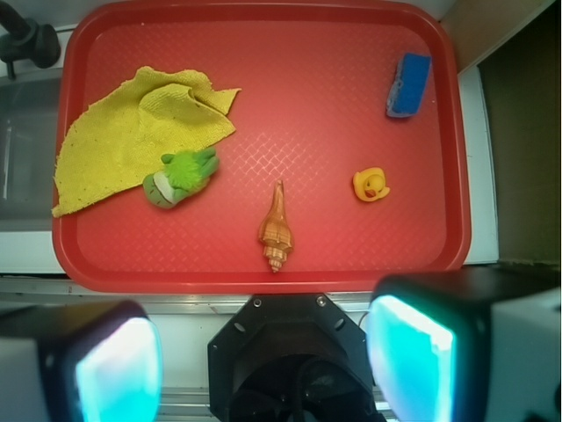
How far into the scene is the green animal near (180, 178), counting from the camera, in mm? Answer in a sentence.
In camera coordinates, the green animal near (180, 178) has a depth of 256 mm.
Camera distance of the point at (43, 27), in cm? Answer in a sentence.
The point at (43, 27) has a depth from the camera of 27.4 cm.
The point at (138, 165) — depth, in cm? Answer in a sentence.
The point at (138, 165) is at a depth of 27.9 cm.
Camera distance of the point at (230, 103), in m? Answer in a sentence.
From the lens, the point at (230, 103) is about 0.284 m away.
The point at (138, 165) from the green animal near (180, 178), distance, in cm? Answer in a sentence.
The distance from the point at (138, 165) to the green animal near (180, 178) is 5.7 cm.
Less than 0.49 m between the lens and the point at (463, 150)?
yes
